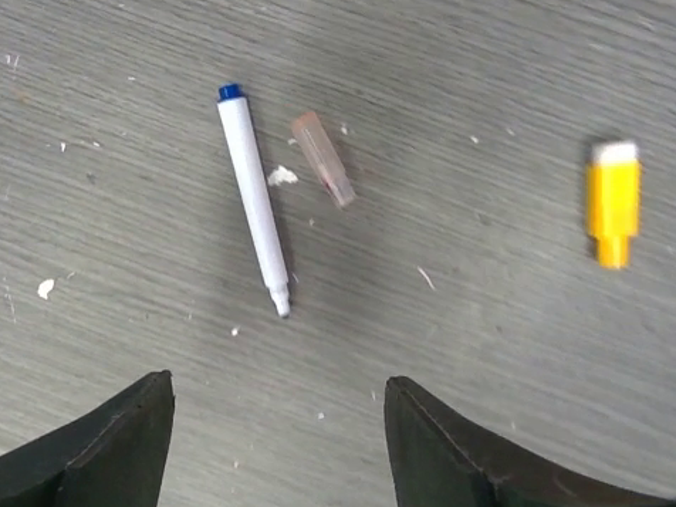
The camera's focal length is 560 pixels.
> From the wrist camera, does the white pen at (233,105) show up left or right of the gripper?
From what I can see, left.
> The white pen at (233,105): how far in front of the fingers, along the direction the hand points, in cm?
Looks like 9.3 cm.
